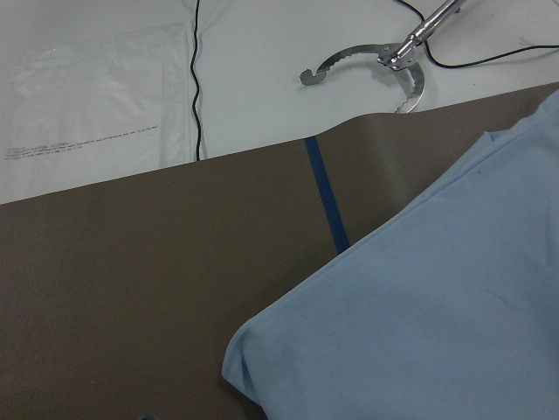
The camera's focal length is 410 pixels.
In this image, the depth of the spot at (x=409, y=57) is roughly 20.4 inches.
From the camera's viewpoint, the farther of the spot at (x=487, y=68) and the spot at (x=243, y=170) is the spot at (x=487, y=68).
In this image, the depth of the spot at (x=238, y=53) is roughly 23.4 inches.
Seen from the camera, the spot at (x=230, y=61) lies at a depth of 23.1 inches.
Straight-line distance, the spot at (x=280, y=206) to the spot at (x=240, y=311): 3.4 inches.
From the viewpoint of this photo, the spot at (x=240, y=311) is 11.0 inches away.
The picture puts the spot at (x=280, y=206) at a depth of 12.5 inches.
